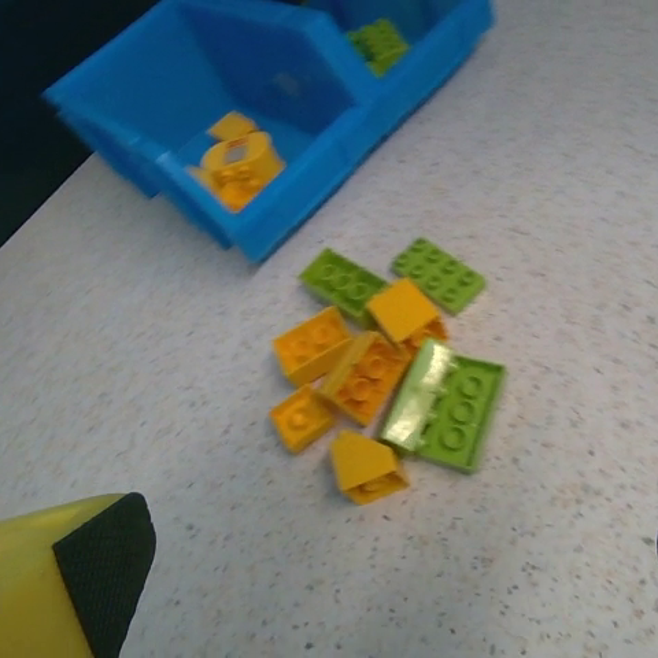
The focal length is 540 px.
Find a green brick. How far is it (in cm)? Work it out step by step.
Location: (454, 435)
Edge pixels: (445, 466), (477, 361)
Size in pixels = √((477 − 445)² + (466 − 361)²) = 110 px
Actual size ≈ 6.4 cm
Depth = focal length × actual size / size in pixels = 540 × 6.4 / 110 = 31.4 cm
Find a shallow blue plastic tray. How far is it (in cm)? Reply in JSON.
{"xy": [277, 62], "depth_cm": 43.4}
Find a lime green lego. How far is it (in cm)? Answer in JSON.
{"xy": [439, 273], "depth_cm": 35.8}
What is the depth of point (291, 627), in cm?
27.6
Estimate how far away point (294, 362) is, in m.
0.342
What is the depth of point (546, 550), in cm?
26.2
